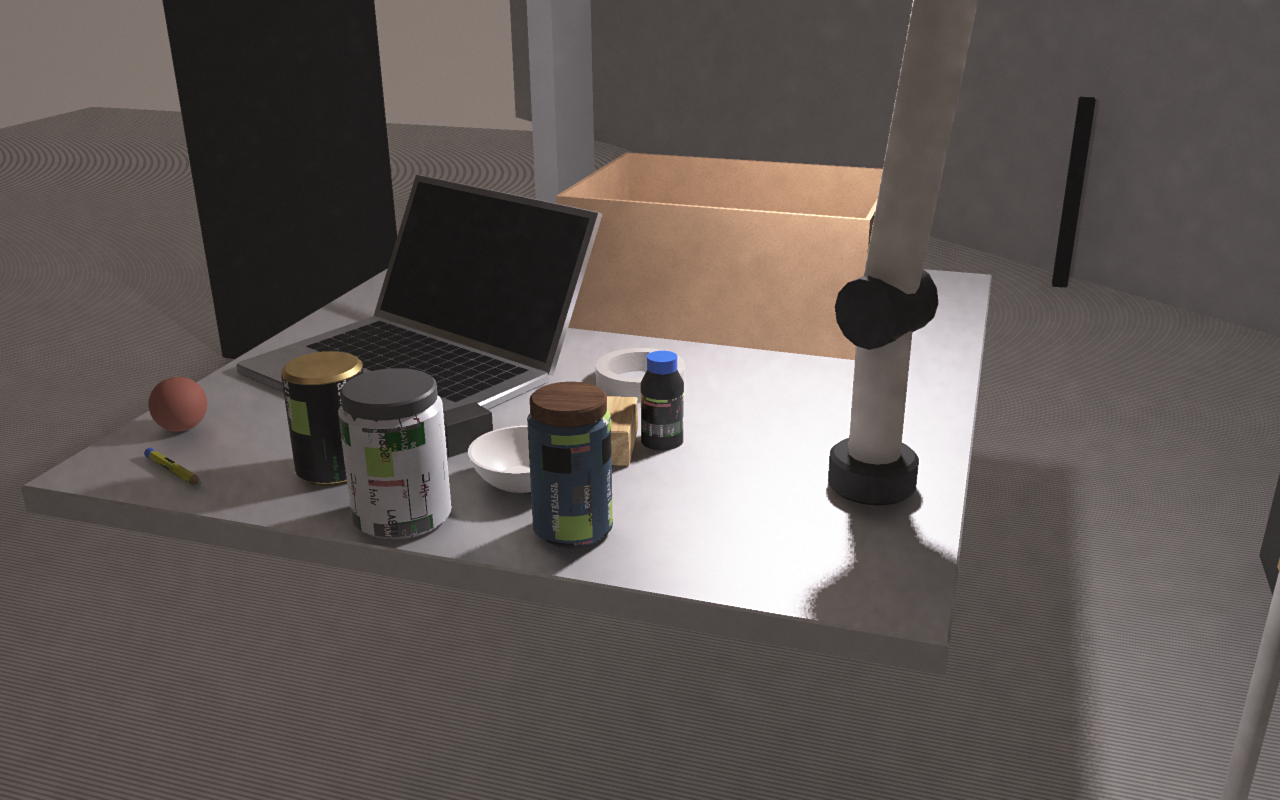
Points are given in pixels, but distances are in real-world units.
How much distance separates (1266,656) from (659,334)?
0.796m

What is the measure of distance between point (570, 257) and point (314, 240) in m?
1.678

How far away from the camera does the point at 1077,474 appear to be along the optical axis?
7.895 ft

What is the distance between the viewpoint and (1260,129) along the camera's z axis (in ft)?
9.934

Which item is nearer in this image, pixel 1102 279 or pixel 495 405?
pixel 495 405

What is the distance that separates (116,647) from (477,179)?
3.280 meters

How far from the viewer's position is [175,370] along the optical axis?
9.729 ft

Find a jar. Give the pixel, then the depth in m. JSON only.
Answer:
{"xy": [570, 464], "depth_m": 0.938}

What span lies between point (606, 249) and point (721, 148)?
3.569m

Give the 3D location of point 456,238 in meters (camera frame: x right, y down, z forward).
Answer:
(-0.226, -0.199, 1.413)

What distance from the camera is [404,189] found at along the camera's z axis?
15.487ft

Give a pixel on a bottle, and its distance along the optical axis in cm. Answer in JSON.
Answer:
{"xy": [662, 402], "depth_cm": 112.3}

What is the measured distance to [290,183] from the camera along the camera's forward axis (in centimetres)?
276.3

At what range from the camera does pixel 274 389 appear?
4.238 feet

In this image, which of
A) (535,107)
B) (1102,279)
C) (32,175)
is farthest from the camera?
(32,175)

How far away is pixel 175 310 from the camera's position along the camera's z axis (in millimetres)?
3388

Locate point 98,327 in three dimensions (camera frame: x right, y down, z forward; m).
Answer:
(-1.538, -0.206, 3.261)

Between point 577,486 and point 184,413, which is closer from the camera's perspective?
point 577,486

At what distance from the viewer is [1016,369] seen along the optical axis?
2927 mm
